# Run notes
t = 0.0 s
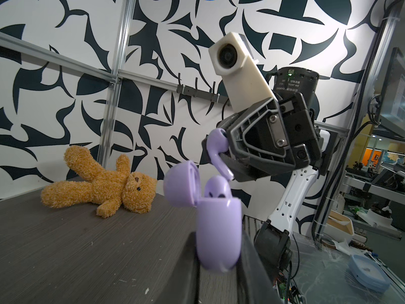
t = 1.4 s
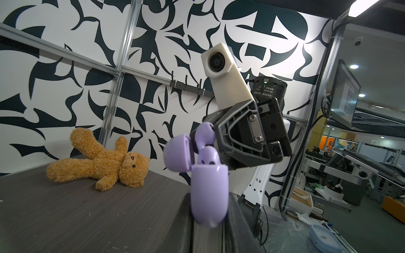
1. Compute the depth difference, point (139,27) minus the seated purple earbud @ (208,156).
72.1 cm
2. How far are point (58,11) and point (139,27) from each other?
36.2 cm
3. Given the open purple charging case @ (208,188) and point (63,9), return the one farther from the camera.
Point (63,9)
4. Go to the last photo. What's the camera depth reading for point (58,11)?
48.7 cm
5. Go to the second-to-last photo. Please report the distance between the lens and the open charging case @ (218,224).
6.8 cm
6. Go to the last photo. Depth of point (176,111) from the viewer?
77.9 cm
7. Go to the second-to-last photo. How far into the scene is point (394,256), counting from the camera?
72.8 cm
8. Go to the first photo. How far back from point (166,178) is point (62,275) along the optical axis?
29.3 cm
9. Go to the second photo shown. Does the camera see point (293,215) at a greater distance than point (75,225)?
Yes
